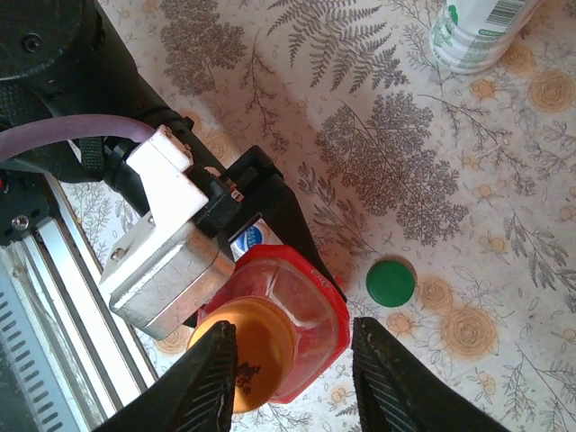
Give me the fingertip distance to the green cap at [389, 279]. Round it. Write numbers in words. twenty-two centimetres
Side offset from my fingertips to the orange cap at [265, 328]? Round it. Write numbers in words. left by one centimetre
